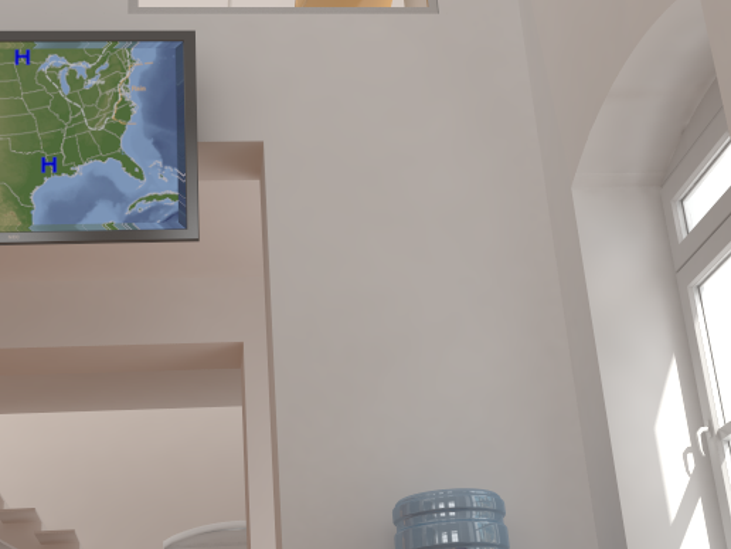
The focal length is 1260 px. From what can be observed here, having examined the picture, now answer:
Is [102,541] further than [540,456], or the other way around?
[102,541]

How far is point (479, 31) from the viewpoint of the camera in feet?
17.4

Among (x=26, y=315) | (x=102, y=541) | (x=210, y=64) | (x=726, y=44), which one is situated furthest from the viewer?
(x=102, y=541)

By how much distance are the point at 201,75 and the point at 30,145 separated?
77cm

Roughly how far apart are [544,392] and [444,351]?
401mm

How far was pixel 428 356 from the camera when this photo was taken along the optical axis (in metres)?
4.72

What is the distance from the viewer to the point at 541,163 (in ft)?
16.7

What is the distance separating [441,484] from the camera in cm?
454

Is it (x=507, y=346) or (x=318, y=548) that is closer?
(x=318, y=548)

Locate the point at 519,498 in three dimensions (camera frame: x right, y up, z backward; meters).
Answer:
(0.55, -0.80, -4.56)

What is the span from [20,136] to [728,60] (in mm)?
2628

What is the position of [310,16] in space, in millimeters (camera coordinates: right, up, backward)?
(-229, 1081, -5220)

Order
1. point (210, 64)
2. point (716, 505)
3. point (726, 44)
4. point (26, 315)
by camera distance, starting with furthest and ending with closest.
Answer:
point (26, 315), point (210, 64), point (716, 505), point (726, 44)

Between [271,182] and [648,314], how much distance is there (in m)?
1.51

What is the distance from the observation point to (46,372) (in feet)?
24.6

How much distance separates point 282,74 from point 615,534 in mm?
2204

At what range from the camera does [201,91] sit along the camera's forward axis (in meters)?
5.02

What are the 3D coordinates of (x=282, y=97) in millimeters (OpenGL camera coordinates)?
(-336, 718, -5059)

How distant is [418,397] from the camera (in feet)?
15.3

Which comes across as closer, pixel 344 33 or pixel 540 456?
pixel 540 456

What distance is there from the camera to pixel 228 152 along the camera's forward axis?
198 inches

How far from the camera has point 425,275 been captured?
4.84m

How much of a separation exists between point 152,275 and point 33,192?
2.62m
